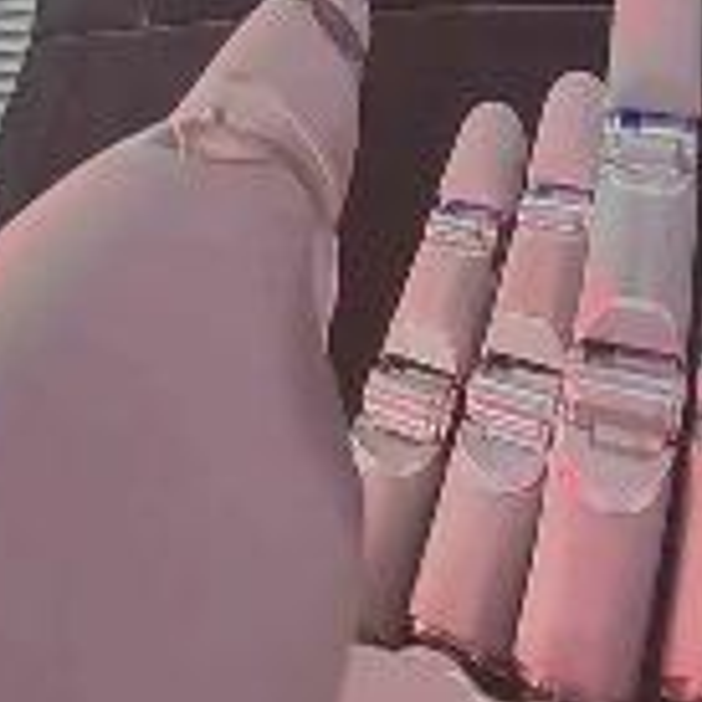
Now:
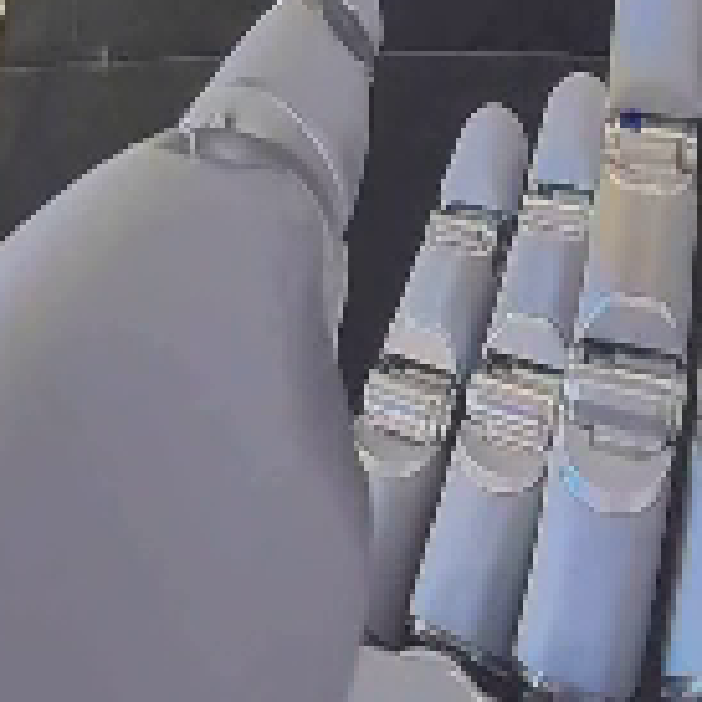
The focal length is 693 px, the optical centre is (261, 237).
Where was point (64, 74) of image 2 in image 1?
[103, 41]
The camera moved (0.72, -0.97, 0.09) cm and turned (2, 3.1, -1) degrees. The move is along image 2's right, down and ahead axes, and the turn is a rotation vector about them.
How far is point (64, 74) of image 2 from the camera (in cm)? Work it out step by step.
Same point in image 1: (103, 41)
Lens distortion: too large to triangulate
Depth ≈ 106.9 cm
